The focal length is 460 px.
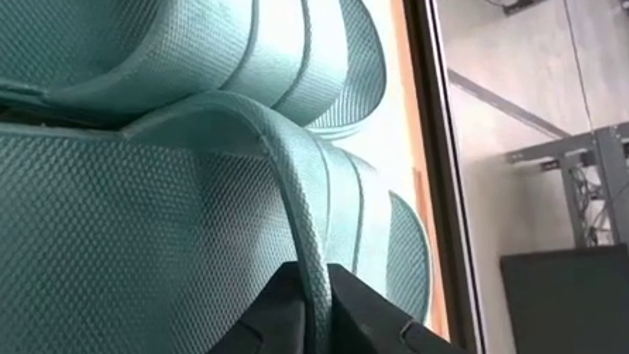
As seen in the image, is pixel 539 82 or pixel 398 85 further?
pixel 539 82

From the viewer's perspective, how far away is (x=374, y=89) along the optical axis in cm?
19.1

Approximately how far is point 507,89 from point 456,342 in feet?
10.133

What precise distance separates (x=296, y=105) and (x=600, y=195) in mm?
3064

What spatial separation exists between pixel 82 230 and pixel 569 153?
3.144 metres

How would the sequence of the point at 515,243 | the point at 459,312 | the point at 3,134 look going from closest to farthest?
1. the point at 3,134
2. the point at 459,312
3. the point at 515,243

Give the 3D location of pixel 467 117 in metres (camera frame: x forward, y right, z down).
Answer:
(2.620, 0.834, -0.322)

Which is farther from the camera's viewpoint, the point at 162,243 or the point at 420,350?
the point at 162,243

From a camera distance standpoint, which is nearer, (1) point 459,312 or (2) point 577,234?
(1) point 459,312

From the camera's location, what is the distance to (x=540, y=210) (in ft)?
10.050

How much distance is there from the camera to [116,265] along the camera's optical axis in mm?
102

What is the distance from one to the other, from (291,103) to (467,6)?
3.149 meters

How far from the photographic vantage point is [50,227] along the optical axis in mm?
93

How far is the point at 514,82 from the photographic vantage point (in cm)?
325.5

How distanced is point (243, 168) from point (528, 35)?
13.340 ft

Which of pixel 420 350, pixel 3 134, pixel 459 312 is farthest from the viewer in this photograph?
pixel 459 312

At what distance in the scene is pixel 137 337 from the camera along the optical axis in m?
0.102

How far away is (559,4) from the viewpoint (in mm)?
4468

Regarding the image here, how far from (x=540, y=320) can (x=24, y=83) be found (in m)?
2.666

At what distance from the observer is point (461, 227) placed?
13.99 inches

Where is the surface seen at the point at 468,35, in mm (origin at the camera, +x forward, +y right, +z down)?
(2882, 919, -843)

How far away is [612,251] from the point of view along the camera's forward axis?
2.175 meters

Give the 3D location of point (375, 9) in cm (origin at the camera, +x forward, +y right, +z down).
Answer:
(36.5, 4.6, -12.9)
